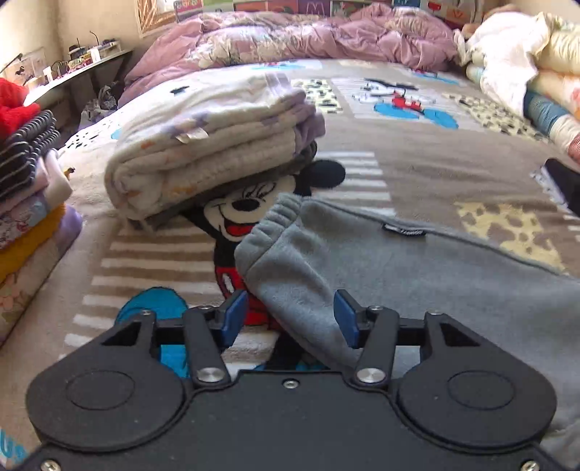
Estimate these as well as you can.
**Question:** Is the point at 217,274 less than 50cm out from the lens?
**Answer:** Yes.

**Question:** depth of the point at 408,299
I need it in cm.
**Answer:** Approx. 18cm.

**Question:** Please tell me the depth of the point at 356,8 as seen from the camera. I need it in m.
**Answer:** Approx. 1.04m.

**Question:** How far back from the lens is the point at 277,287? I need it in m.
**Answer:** Approx. 0.18m.

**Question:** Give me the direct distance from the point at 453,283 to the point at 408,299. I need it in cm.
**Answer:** Approx. 5cm.

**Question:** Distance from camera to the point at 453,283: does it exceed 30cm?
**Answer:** No.

